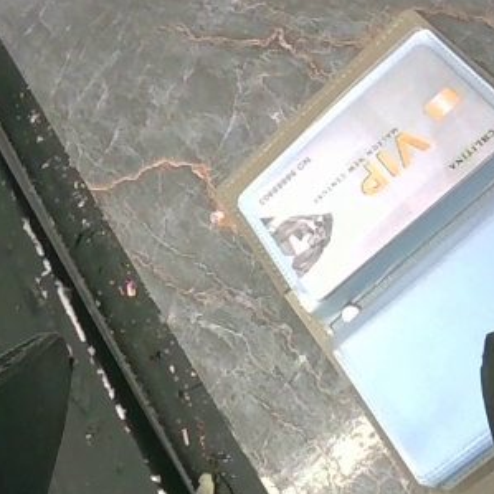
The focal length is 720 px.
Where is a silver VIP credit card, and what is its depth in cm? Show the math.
Location: (413, 129)
Endpoints: (269, 249), (475, 76)
Size in the image = √((475 − 269)² + (249 − 76)²) = 269 px
Actual size ≈ 9.2 cm
Depth = focal length × actual size ÷ size in the image = 720 × 9.2 ÷ 269 = 24.6 cm
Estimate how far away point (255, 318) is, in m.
0.268
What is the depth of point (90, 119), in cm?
34.6
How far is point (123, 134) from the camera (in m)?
0.332
